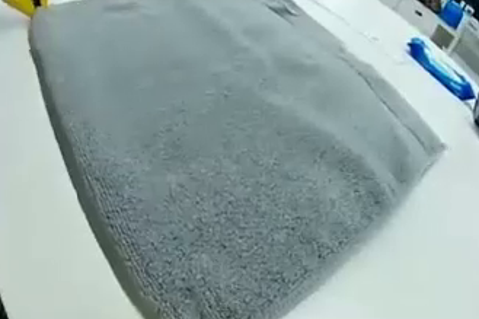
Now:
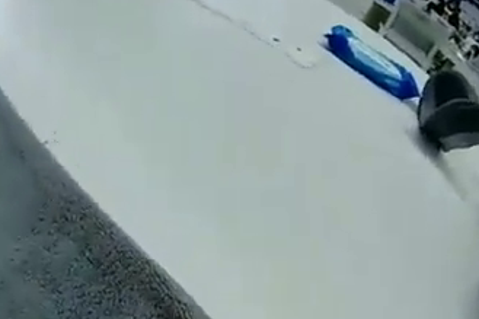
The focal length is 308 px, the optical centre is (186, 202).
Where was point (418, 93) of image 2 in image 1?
[474, 96]
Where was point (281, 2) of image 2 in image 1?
[371, 14]
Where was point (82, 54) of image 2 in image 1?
[263, 18]
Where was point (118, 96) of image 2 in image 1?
[300, 48]
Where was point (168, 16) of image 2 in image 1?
[304, 9]
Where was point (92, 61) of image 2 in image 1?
[273, 24]
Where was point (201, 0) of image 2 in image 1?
[319, 2]
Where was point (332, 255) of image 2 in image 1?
[430, 160]
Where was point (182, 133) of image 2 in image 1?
[342, 76]
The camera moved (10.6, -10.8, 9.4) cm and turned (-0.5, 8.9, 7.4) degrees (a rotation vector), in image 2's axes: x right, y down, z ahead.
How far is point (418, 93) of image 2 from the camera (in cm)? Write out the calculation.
Same point in image 1: (474, 96)
Lens distortion: too large to triangulate
Depth by eye: about 37.3 cm
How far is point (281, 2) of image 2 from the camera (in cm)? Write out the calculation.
Same point in image 1: (371, 14)
Lens distortion: too large to triangulate
Depth by eye: about 50.7 cm
